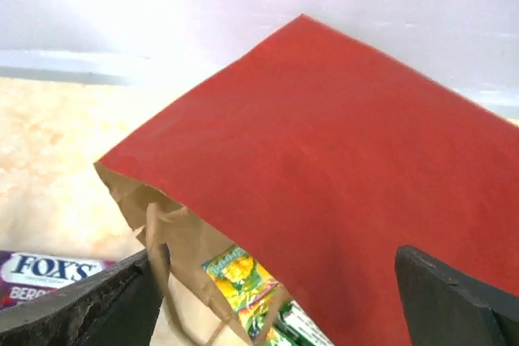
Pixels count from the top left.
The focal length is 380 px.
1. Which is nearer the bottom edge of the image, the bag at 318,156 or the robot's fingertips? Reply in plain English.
The robot's fingertips are closer to the bottom edge than the bag at 318,156.
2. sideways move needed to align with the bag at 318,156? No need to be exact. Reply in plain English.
2 cm to the right, roughly.
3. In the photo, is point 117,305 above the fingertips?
No.
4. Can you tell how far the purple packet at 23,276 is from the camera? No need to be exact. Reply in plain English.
Estimated at 37 cm.
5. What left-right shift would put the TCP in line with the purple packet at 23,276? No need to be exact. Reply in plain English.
26 cm to the left or so.
